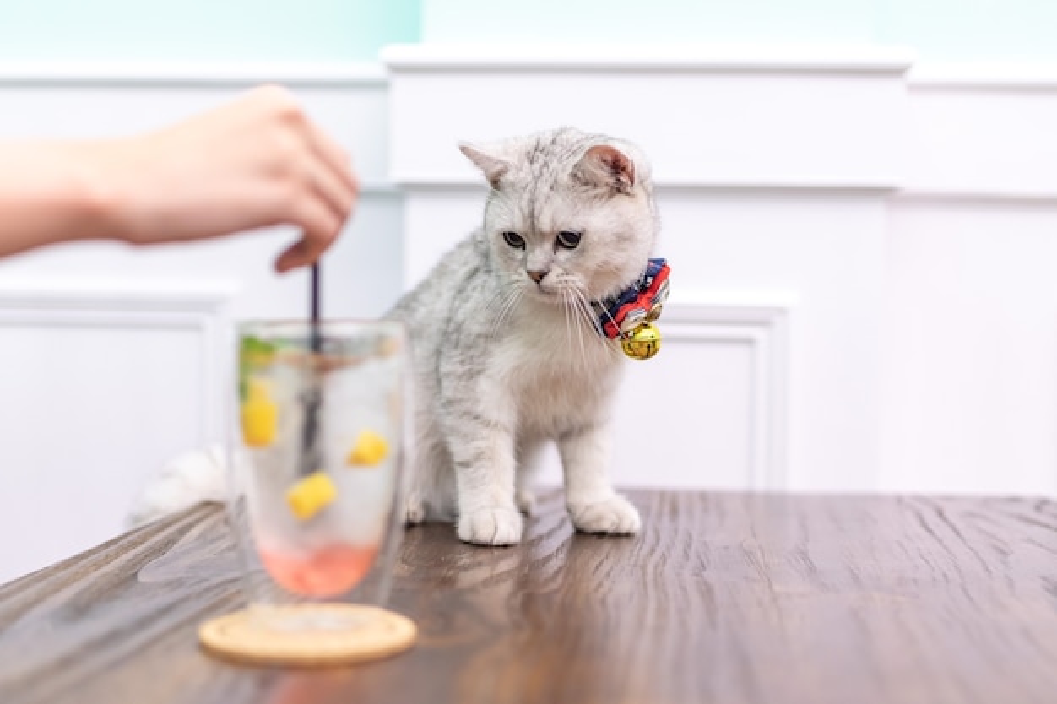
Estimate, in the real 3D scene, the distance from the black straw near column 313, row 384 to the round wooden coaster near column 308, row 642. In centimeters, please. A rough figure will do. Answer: about 12 centimeters
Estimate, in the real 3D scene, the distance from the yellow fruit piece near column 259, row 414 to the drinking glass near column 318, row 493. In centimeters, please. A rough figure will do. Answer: about 5 centimeters
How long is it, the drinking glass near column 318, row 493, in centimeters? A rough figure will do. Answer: about 16 centimeters
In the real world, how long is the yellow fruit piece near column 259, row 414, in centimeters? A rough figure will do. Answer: about 3 centimeters
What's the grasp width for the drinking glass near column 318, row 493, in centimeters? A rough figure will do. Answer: about 8 centimeters
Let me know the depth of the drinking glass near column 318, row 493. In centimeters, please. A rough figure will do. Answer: about 88 centimeters
